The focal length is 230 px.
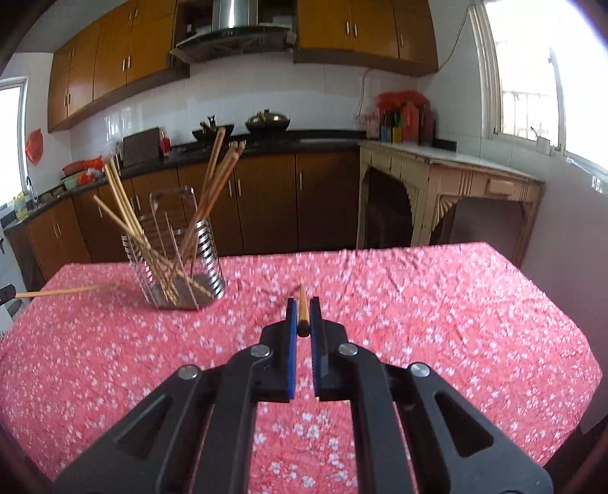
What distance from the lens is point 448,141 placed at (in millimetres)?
1322

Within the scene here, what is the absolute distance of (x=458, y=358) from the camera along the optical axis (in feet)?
0.705

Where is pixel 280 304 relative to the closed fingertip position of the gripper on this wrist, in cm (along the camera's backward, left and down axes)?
(-19.5, 3.3, 4.3)

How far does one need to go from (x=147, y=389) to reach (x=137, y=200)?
1.483 m

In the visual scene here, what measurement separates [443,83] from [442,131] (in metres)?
0.399

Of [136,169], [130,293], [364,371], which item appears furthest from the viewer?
[136,169]

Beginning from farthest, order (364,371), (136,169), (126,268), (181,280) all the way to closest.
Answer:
(136,169), (126,268), (181,280), (364,371)

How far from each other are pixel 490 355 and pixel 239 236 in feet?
4.735

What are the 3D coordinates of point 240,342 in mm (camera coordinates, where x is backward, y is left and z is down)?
(-261, 77, 116)

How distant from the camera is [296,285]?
1.185ft

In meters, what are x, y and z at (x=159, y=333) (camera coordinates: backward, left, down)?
(-0.262, 0.198, 0.118)

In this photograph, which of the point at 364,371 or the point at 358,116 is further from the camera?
the point at 358,116

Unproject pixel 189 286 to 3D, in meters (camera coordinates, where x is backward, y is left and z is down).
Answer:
(-0.289, 0.154, 0.053)

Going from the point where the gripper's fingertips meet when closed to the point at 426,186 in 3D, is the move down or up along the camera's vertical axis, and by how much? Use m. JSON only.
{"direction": "up", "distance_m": 0.221}

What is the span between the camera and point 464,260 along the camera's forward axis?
410mm

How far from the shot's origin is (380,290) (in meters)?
0.346

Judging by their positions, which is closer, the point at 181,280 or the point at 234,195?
the point at 181,280

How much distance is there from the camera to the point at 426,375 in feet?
0.200

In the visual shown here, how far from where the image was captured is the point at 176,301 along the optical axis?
306mm

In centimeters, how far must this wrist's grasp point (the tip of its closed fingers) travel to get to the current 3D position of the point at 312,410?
13.1

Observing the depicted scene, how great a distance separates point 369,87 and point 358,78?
117 millimetres

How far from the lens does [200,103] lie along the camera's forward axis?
146.5 cm

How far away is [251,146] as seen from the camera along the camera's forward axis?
129.8 centimetres

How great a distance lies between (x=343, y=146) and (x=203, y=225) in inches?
47.23

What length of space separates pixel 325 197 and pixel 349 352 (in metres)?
1.379

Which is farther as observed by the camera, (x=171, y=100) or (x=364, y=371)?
(x=171, y=100)

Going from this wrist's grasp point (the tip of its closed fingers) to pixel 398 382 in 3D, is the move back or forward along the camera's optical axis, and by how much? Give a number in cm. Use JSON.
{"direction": "back", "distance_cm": 6.3}
